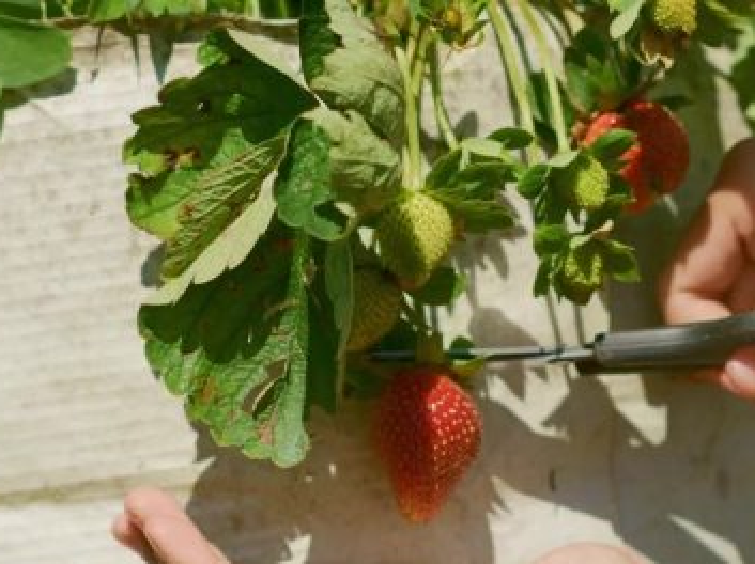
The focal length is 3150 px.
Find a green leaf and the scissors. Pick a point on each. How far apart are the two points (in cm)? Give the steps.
Green leaf: pixel (242, 351), depth ≈ 97.5 cm
Scissors: pixel (674, 340), depth ≈ 105.0 cm
Gap in the image plane ≈ 13.6 cm
Depth gap = 105.0 − 97.5 = 7.5 cm
Total distance = √(gap in the image plane² + depth gap²) = √(13.6² + 7.5²) = 15.5 cm
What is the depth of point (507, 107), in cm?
105.9
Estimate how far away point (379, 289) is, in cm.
98.4
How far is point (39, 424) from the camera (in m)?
1.008
